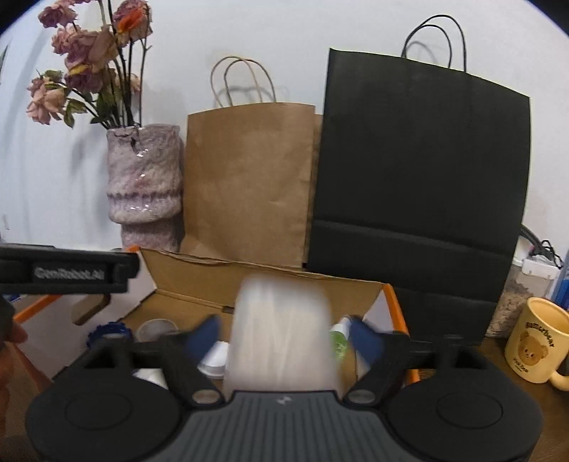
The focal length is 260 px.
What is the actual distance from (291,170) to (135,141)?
8.77 inches

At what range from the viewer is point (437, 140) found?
8.74 inches

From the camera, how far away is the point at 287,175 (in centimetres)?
32.4

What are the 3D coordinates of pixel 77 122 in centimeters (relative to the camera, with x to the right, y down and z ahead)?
(-54.2, -35.1, 45.7)

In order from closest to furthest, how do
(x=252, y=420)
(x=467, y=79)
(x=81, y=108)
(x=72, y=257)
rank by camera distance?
1. (x=252, y=420)
2. (x=72, y=257)
3. (x=467, y=79)
4. (x=81, y=108)

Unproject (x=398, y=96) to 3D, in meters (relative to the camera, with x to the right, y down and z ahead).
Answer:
(0.117, -0.167, 0.220)

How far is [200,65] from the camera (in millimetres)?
351

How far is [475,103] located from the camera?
0.192m

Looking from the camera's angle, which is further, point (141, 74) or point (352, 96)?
point (141, 74)

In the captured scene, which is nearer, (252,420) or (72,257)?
(252,420)

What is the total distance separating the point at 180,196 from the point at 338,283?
281 mm

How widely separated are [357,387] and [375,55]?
0.303 m

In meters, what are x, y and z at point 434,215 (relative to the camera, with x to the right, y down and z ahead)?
(0.159, -0.044, 0.248)

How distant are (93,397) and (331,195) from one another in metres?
0.266

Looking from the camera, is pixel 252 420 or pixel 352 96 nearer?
pixel 252 420

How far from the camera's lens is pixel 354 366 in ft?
0.807

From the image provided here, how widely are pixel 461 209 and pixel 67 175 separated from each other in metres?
0.865

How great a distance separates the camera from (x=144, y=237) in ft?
1.220

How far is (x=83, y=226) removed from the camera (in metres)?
0.561

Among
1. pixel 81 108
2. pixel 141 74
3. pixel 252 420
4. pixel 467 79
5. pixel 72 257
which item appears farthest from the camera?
pixel 141 74

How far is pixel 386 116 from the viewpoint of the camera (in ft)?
0.757

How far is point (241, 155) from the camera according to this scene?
0.332 m
